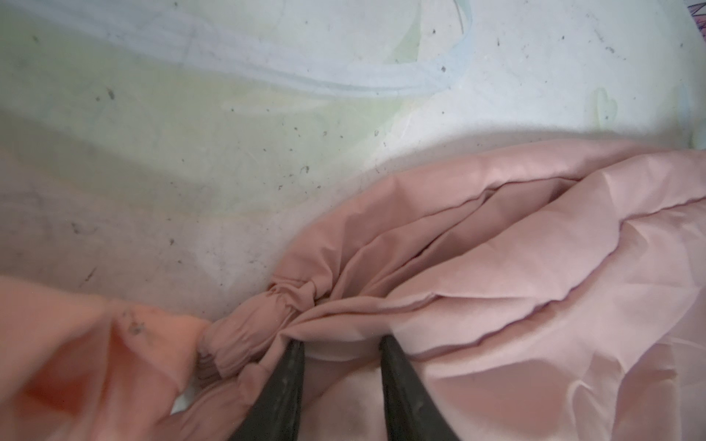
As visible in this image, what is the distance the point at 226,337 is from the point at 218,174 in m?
0.060

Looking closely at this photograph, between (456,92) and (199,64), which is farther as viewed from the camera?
(456,92)

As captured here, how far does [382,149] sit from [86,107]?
118 millimetres

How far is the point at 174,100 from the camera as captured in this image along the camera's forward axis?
9.5cm

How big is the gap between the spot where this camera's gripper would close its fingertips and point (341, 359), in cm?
0.4

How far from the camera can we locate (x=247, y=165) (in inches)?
4.16

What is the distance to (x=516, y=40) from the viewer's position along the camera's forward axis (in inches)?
6.57

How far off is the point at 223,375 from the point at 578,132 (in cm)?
28.0

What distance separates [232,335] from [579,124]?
0.902 ft

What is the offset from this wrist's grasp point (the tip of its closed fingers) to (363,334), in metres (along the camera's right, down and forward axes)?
(0.008, -0.007, 0.000)

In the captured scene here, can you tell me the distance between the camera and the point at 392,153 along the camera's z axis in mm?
132

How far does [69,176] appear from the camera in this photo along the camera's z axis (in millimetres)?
84

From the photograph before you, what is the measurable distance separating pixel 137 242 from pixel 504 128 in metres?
0.206

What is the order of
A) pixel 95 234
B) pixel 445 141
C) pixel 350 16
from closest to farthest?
pixel 95 234, pixel 350 16, pixel 445 141

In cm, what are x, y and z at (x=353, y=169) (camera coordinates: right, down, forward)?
(0.4, -2.0, 12.4)

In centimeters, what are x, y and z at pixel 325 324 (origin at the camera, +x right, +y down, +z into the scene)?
(-0.7, 3.9, 9.1)

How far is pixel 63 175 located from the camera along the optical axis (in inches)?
3.29

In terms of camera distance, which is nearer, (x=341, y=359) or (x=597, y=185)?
(x=341, y=359)

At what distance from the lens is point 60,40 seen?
0.270 feet

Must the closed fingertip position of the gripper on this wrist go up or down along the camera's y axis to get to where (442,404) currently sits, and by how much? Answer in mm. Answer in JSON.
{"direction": "down", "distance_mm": 32}

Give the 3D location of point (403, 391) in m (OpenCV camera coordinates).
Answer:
(0.017, 0.047, 0.070)

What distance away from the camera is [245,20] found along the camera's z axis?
0.104 meters

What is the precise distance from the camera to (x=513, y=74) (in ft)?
0.546

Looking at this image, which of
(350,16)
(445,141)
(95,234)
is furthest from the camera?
(445,141)

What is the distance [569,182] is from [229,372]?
0.225 meters

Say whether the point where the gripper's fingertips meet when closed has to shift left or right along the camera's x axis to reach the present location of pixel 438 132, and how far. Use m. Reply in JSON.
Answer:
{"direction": "right", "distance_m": 0.055}
